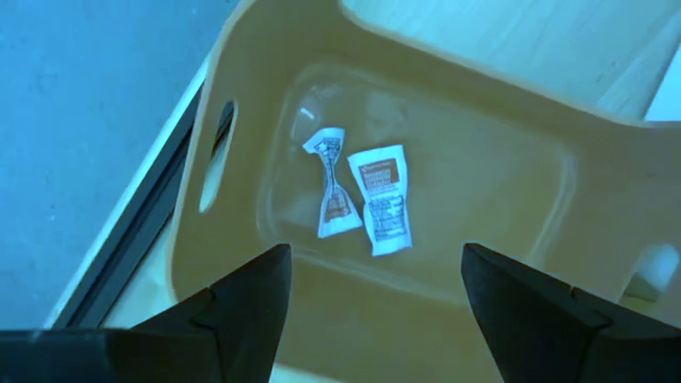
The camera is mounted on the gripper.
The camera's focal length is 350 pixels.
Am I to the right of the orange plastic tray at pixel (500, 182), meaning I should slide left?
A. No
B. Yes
A.
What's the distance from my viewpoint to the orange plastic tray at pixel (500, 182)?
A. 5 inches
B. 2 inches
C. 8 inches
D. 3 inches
C.
